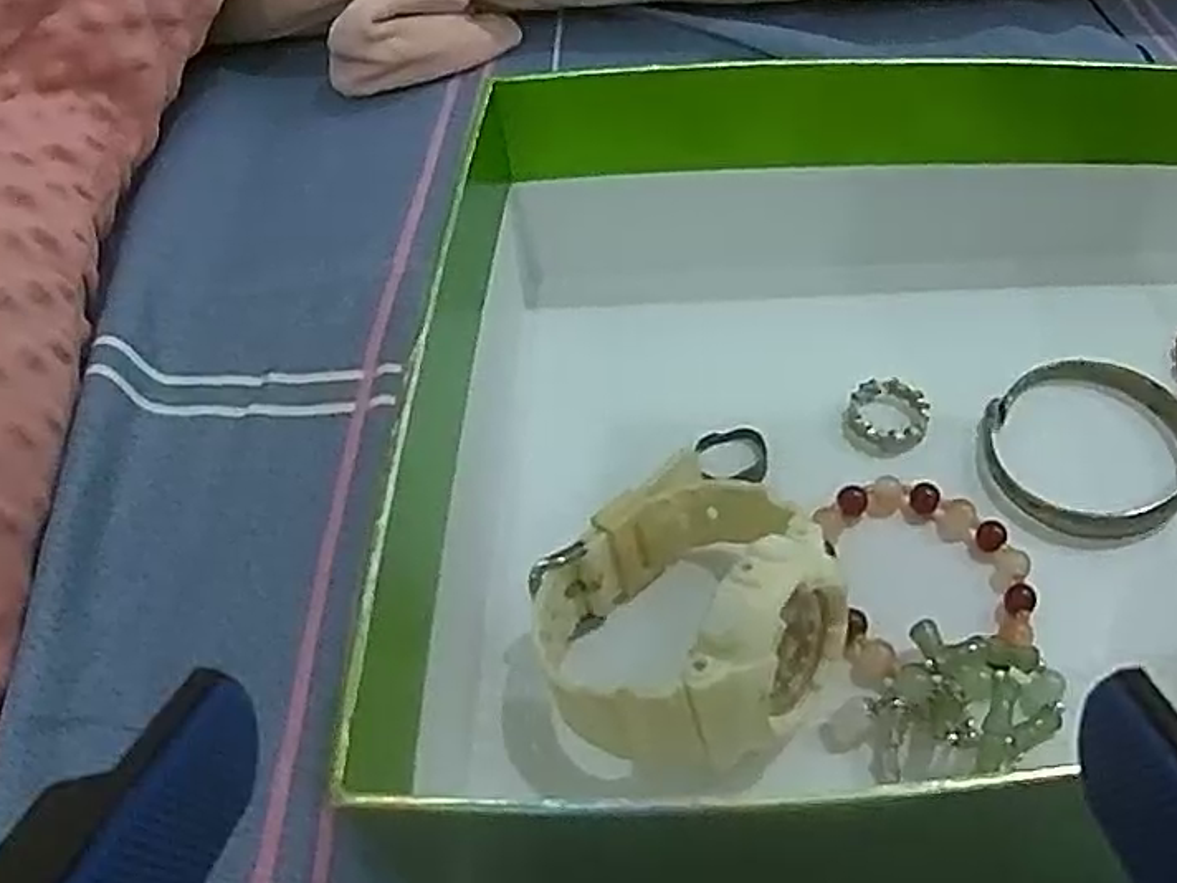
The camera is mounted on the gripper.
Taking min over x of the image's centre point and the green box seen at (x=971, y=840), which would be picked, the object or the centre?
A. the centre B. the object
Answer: A. the centre
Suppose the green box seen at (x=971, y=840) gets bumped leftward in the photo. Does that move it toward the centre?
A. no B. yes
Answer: B. yes
